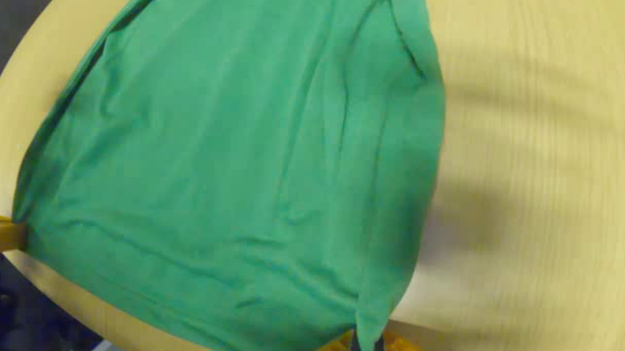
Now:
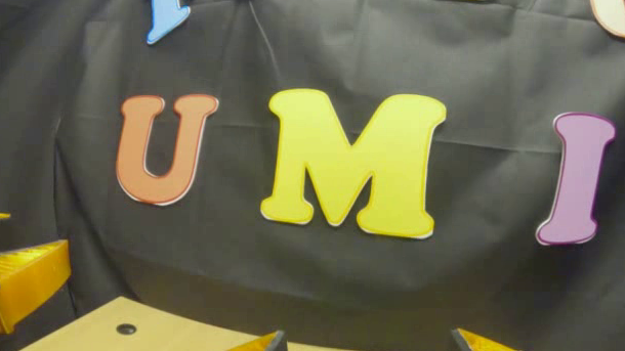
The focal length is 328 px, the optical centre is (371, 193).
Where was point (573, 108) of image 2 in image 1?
hidden
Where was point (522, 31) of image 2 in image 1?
hidden
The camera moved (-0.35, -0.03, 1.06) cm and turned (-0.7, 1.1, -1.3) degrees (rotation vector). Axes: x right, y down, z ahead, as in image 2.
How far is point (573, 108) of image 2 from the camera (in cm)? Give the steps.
In image 1: hidden, so can't triangulate
Estimated depth: about 44.5 cm
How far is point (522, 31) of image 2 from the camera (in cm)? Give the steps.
In image 1: hidden, so can't triangulate
Estimated depth: about 43.8 cm
